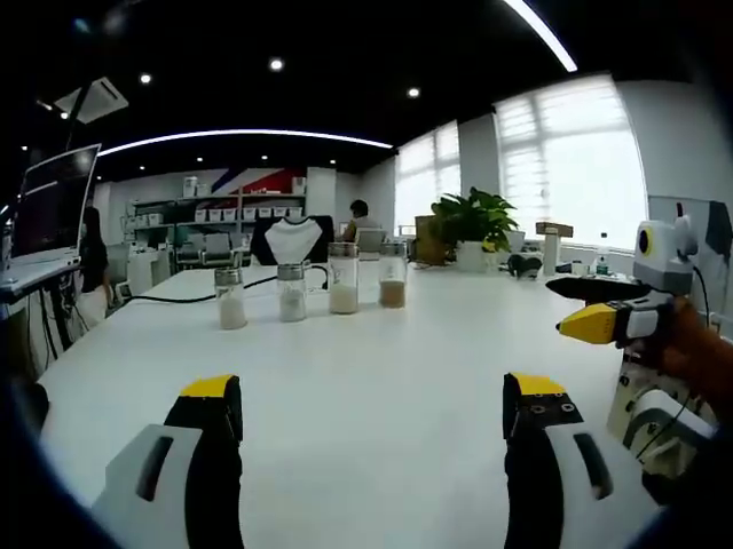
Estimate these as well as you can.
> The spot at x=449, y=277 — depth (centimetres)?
81.5 cm
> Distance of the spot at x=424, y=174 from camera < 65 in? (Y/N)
N
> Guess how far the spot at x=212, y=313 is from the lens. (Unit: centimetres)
35.9 cm
